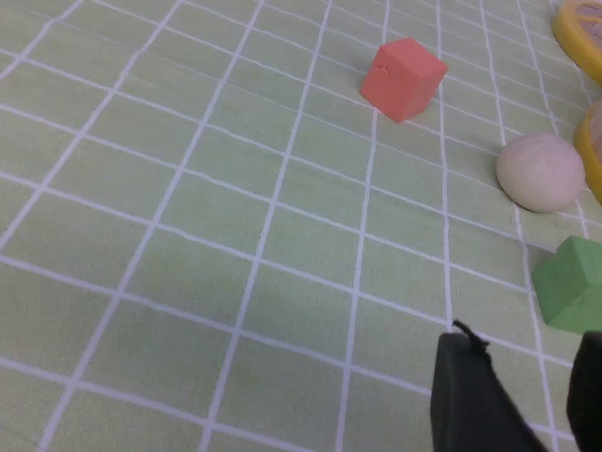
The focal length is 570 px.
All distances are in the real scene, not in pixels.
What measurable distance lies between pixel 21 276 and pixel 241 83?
0.177 m

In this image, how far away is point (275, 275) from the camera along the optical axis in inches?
9.80

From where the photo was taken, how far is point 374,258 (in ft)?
0.904

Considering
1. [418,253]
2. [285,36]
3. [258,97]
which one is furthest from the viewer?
[285,36]

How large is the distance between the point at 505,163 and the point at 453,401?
28.6 cm

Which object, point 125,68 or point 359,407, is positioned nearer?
point 359,407

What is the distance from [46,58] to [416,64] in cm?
20.9

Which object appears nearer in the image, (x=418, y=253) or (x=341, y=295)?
(x=341, y=295)

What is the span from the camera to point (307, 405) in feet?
0.695

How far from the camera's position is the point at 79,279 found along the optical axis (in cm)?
21.7

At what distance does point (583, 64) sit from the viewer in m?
0.530

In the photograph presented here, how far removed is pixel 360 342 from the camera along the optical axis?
23.9cm

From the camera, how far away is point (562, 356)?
27.4cm

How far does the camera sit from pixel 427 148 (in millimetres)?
357

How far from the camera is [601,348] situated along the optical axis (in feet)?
0.348

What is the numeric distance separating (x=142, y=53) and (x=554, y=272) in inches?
9.96

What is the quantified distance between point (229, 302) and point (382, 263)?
8.3 centimetres

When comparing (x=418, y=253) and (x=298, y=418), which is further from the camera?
(x=418, y=253)

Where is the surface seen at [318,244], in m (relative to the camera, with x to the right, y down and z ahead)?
(0.009, 0.009, 0.270)

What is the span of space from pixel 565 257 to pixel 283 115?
17.0cm

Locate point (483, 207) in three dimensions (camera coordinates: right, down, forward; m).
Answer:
(0.108, -0.011, 0.335)

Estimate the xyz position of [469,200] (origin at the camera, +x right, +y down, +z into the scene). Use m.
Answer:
(0.100, -0.015, 0.335)

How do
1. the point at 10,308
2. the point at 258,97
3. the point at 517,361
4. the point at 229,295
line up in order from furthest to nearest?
1. the point at 258,97
2. the point at 517,361
3. the point at 229,295
4. the point at 10,308
